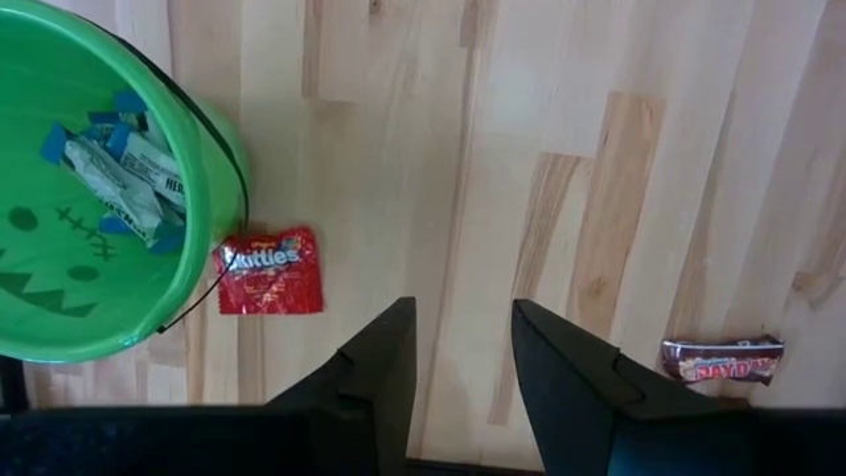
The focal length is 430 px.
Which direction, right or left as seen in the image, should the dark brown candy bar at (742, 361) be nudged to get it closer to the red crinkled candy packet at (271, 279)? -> left
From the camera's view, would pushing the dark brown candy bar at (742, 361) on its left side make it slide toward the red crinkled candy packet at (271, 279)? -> no
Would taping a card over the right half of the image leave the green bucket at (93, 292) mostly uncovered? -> yes
